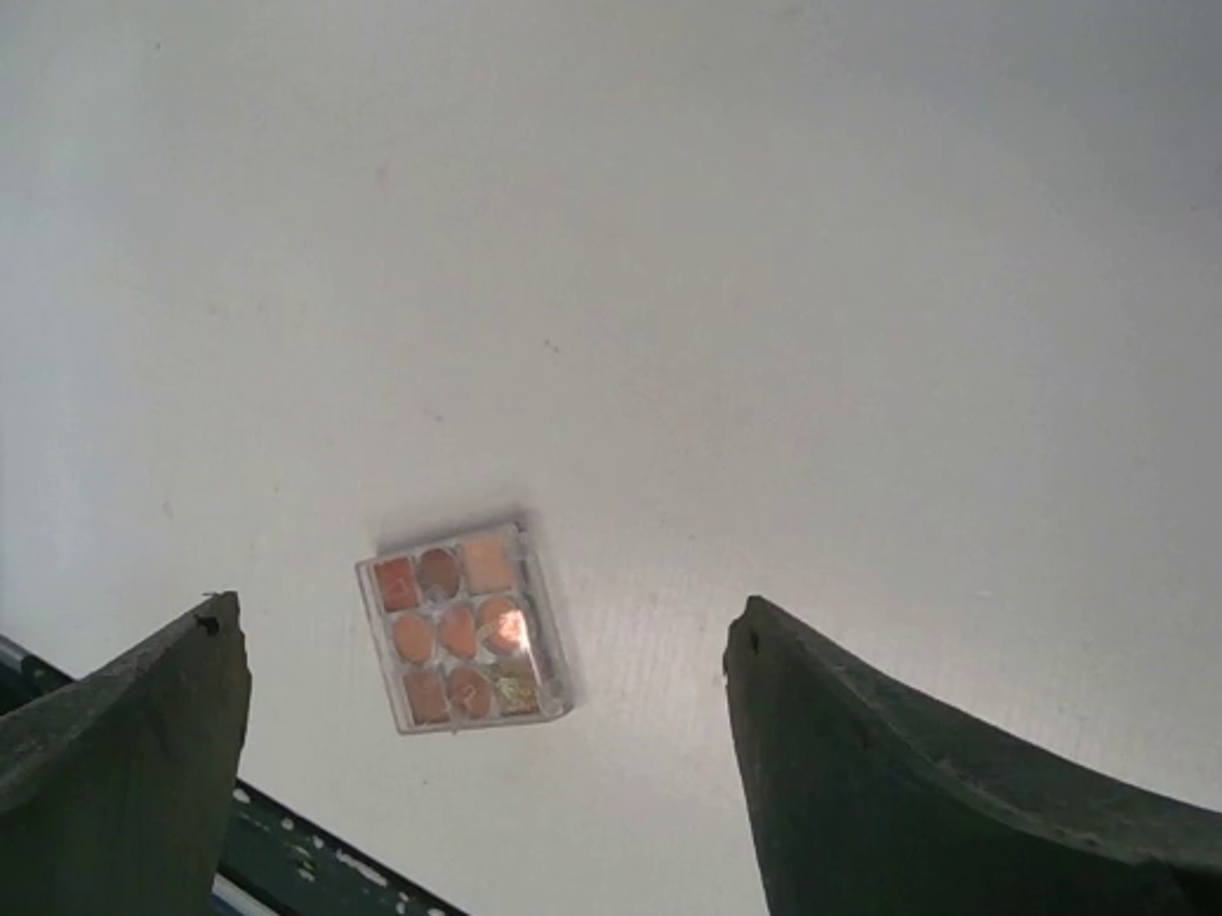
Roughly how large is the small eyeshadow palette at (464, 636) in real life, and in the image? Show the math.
Actual size: about 6.6 cm
Edge pixels: (441, 539), (486, 727)
Size in the image = sqrt((486 - 441)^2 + (727 - 539)^2) = 193 px
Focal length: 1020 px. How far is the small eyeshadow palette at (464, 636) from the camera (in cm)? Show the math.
Distance from the camera = focal length * actual size / size in the image = 1020 * 6.6 / 193 = 34.9 cm
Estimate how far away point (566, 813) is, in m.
0.340
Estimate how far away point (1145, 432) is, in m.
0.227
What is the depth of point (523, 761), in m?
0.348
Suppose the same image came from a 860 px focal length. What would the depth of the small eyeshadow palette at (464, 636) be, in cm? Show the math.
Distance from the camera = focal length * actual size / size in the image = 860 * 6.6 / 193 = 29.4 cm
